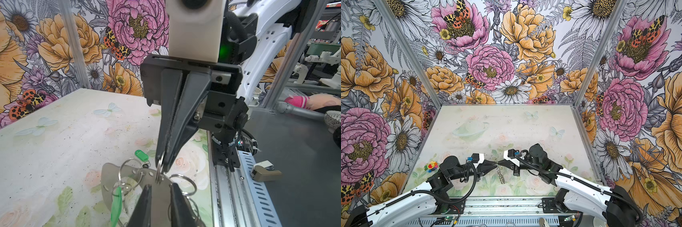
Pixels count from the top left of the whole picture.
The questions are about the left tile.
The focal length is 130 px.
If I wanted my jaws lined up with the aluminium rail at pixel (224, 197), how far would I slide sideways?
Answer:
That's 14.1 centimetres right.
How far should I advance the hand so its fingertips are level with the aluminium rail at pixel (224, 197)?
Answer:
13.4 centimetres or so.
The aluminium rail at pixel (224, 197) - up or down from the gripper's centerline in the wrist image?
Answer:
I'd say down.
